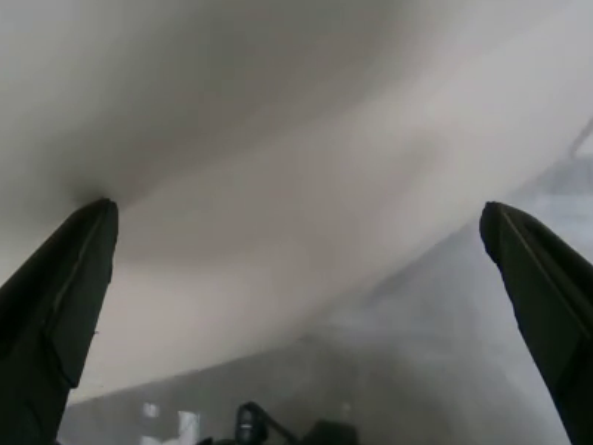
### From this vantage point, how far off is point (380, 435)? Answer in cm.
66.4 centimeters.

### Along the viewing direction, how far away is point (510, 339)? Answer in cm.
62.6 centimeters.

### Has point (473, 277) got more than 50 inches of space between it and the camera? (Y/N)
N.

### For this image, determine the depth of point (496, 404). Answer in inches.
24.4 inches.

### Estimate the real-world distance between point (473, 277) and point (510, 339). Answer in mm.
88 millimeters.

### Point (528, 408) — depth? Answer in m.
0.607 meters.

